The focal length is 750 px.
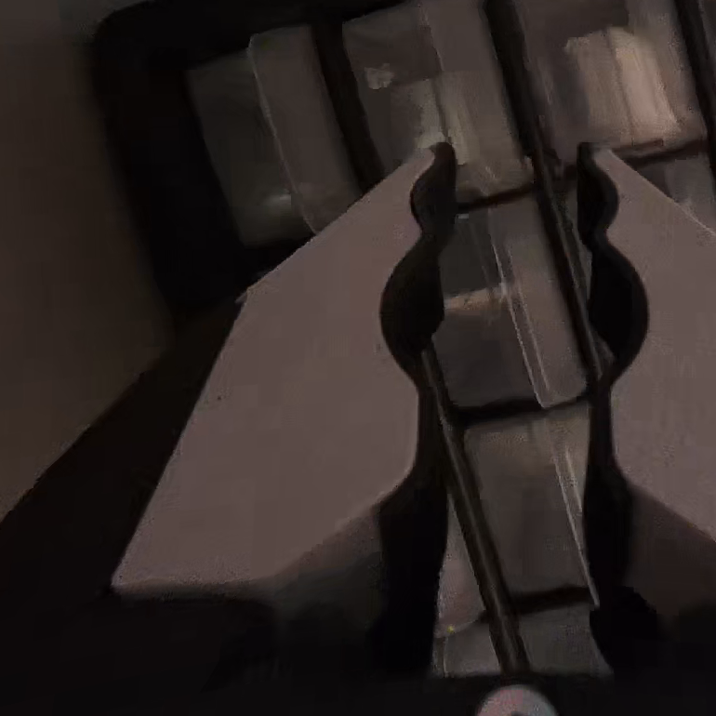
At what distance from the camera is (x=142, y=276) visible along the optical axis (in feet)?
0.708

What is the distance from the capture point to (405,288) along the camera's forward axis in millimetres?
99

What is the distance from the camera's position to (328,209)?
20.0 cm

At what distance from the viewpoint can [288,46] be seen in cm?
19.0

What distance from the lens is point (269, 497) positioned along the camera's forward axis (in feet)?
0.254

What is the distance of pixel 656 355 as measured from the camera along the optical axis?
0.268 ft

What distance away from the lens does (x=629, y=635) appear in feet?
0.700

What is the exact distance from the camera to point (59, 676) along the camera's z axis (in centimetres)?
6.9

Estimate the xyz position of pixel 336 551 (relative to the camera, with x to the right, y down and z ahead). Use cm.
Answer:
(-0.1, 1.6, 7.3)

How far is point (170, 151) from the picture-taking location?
8.07 inches
